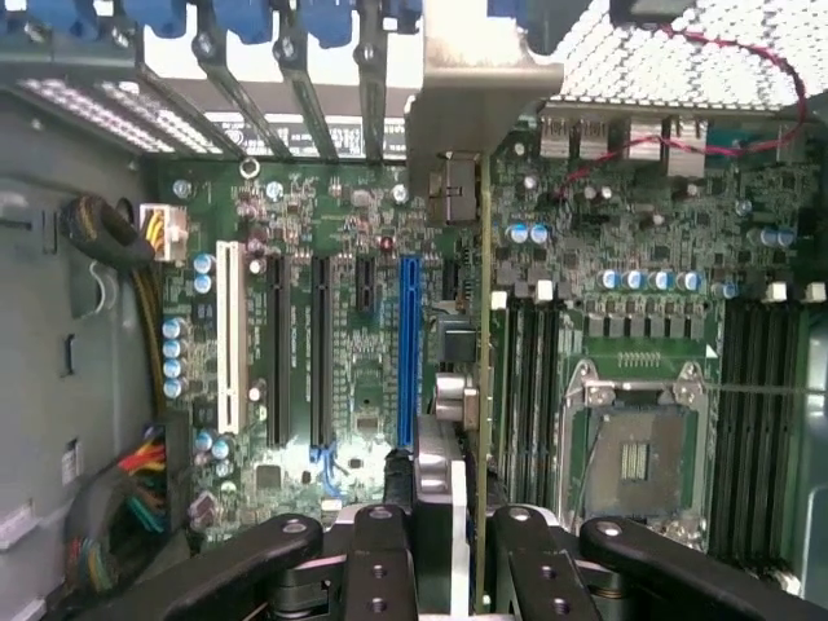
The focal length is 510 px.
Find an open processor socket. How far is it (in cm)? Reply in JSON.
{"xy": [639, 446], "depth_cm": 25.5}
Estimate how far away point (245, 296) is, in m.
0.234
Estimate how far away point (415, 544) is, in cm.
10.8
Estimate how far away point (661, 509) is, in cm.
25.8
